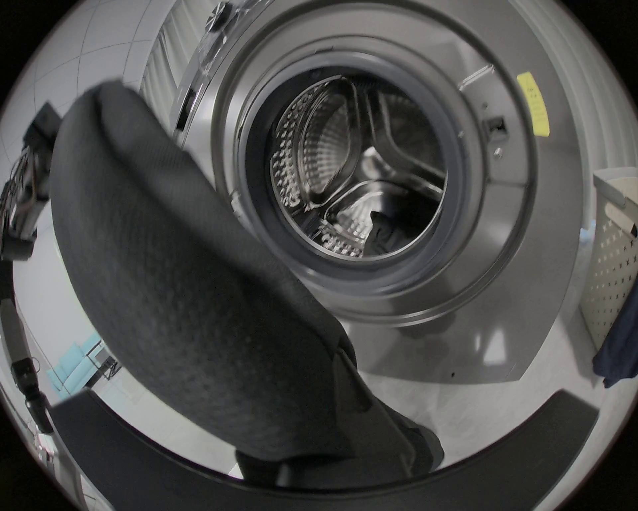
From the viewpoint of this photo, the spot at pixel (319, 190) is 54.3 cm away.
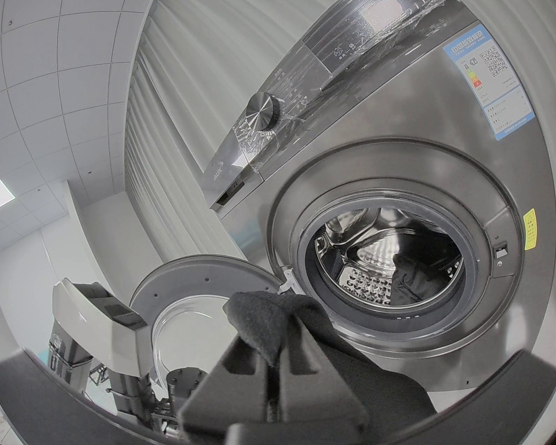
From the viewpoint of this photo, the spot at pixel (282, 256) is 40.0 cm away.
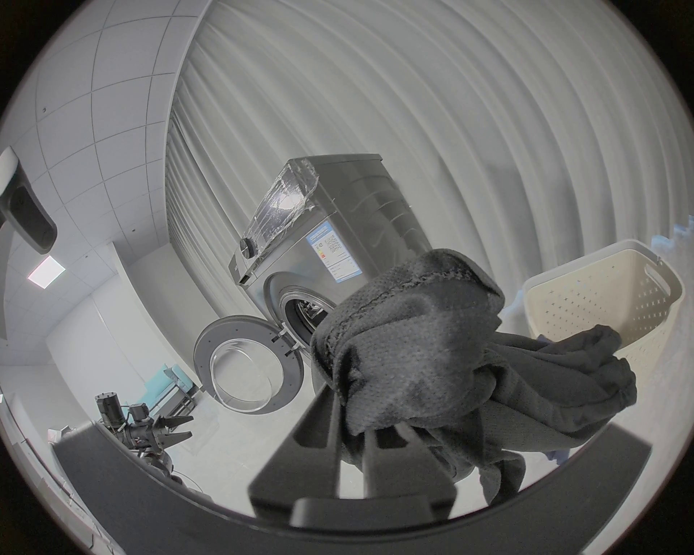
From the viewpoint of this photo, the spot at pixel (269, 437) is 84.1 cm away.
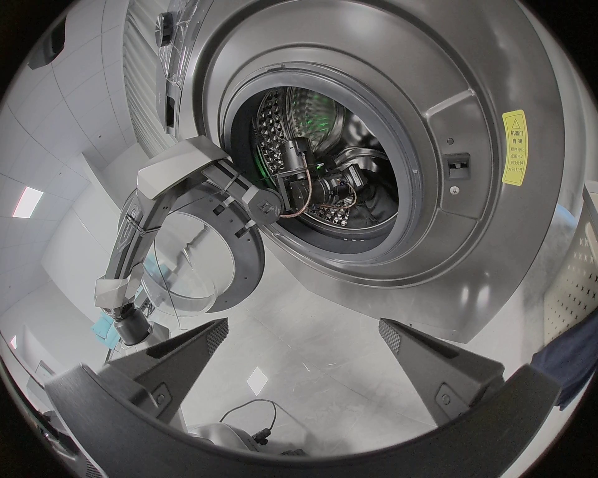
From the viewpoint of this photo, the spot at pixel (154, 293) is 35.5 cm away.
